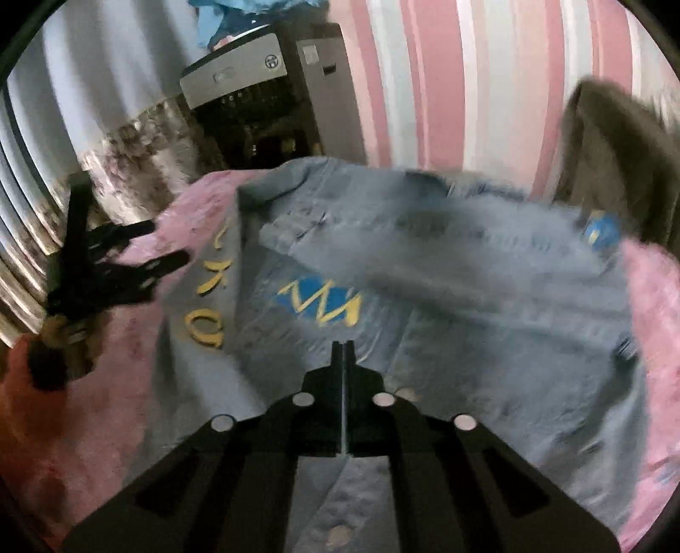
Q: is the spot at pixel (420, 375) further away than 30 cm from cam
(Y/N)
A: N
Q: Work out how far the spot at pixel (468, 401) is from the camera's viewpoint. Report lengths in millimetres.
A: 146 mm
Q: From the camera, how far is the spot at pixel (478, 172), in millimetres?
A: 693 mm
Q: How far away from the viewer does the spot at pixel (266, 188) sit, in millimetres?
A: 303 mm
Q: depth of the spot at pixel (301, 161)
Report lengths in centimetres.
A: 33.6 cm
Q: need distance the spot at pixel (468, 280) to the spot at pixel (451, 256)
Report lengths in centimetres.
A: 3.1 cm
